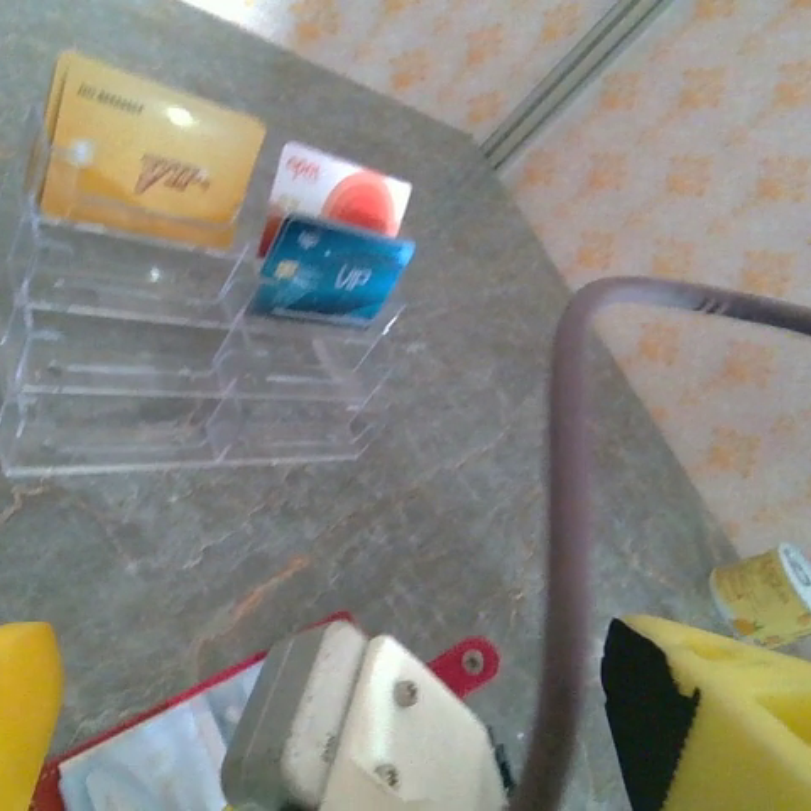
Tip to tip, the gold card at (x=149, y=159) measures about 8.7 centimeters.
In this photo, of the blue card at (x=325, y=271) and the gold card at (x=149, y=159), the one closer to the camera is the gold card.
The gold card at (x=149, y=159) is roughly 5.7 centimeters across.
